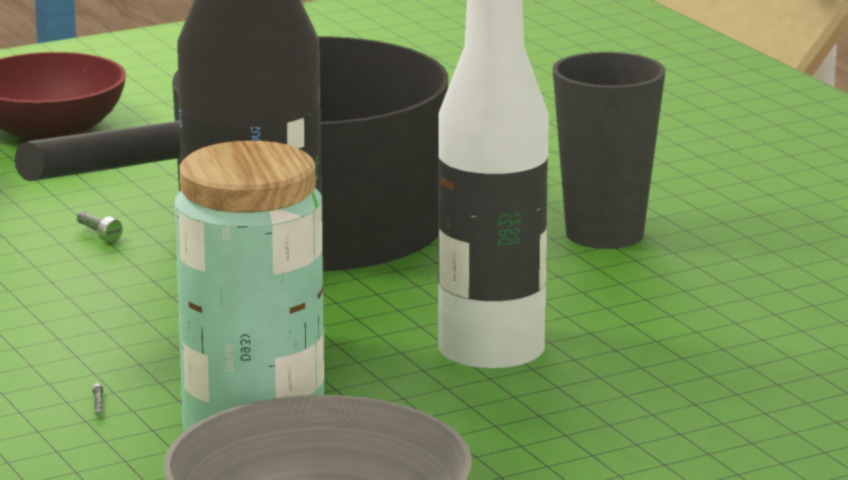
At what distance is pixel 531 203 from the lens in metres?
1.55

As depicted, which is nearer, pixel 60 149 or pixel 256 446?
pixel 256 446

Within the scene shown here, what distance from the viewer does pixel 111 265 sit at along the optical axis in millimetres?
1716

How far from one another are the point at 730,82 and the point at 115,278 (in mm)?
544

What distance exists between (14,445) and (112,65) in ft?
1.72

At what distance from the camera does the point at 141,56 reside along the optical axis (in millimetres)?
2092

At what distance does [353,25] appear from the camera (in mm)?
2162

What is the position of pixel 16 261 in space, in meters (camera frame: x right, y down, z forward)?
(-0.247, 0.013, 1.722)

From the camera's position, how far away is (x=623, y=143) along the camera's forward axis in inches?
67.29

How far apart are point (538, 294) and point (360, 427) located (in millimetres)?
172

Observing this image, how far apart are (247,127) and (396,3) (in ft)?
2.39

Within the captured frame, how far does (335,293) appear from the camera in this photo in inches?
65.98

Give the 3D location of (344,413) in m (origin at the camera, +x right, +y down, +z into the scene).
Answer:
(-0.041, 0.089, 1.452)

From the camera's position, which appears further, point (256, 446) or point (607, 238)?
point (607, 238)

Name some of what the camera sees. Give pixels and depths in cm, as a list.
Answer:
- cup (607, 144): 170.8 cm
- bowl (57, 93): 197.6 cm

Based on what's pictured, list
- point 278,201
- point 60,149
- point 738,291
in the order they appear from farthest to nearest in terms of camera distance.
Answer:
point 738,291
point 60,149
point 278,201

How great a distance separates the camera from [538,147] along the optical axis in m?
1.54

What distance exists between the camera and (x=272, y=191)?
1.42 m
